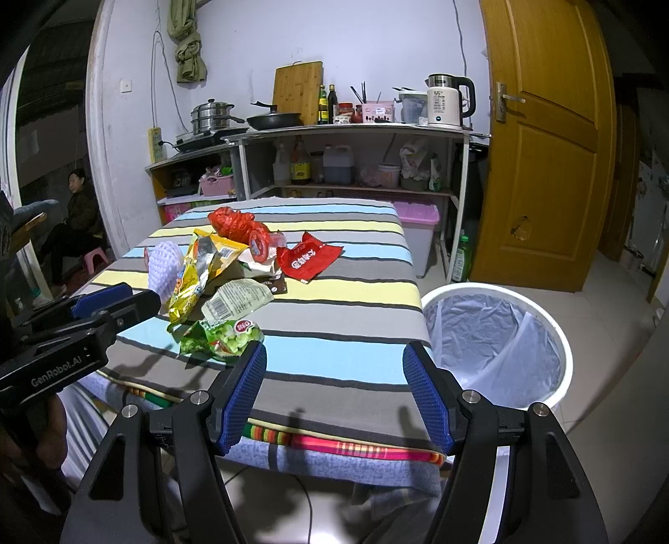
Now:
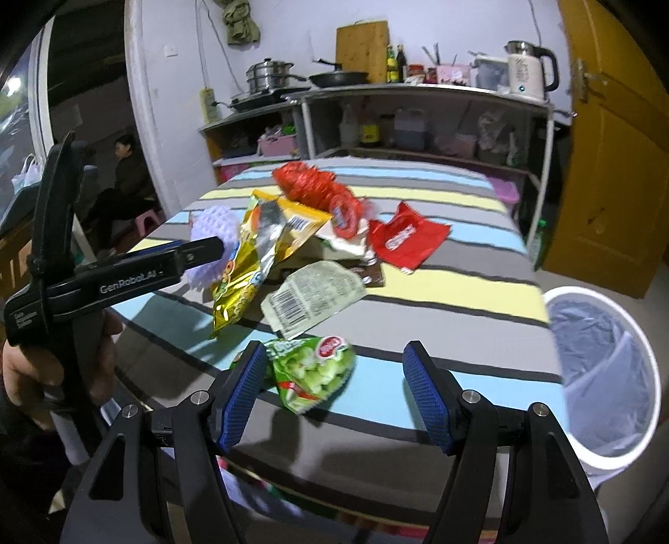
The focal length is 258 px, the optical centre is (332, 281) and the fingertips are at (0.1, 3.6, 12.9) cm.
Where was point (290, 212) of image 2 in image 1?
[220, 245]
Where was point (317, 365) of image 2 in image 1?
[235, 337]
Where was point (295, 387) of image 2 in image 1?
[220, 344]
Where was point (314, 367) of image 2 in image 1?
[233, 338]
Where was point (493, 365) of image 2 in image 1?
[363, 335]
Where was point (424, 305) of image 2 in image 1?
[314, 302]
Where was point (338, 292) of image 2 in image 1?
[253, 298]
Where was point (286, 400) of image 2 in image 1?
[214, 351]
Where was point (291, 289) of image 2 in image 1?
[221, 296]
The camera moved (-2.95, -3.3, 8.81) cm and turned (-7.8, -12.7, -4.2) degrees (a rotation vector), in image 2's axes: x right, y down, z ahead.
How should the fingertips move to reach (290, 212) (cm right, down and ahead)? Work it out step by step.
Same point in image 1: (220, 245)
Lens distortion: small
Corrected for the turn = (220, 245) rotated by (7.8, 12.7, 4.2) degrees = (285, 206)
Parallax in y = 206 − 212 = -6 px, too small to triangulate
Depth by eye ≈ 23.5 cm
Right of the camera ≈ -4.0 cm
Down from the camera ≈ -6.5 cm
Offset = (right, down, depth) − fingertips = (-4.0, -6.5, 23.5) − (0.1, 3.6, 12.9) = (-4.1, -10.1, 10.6) cm
Between the fingers? no
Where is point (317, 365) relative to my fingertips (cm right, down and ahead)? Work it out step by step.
Same point in image 1: (235, 337)
Lens distortion: small
Corrected for the turn = (235, 337) rotated by (7.8, 12.7, 4.2) degrees = (295, 294)
Parallax in y = 294 − 365 = -71 px
Pixels from centre = 294 − 281 = 13 px
Depth = (focal length × move down − pixels from centre × move ahead) / parallax = (258 × (-3.3) − 13 × 8.81) / (-71) = (-851.4 − 114.53) / (-71) = -965.93 / (-71) = 13.6 cm
Right of the camera ≈ -0.8 cm
Down from the camera ≈ 4.7 cm
Offset = (right, down, depth) − fingertips = (-0.8, 4.7, 13.6) − (0.1, 3.6, 12.9) = (-0.9, 1.1, 0.7) cm
Between the fingers? maybe
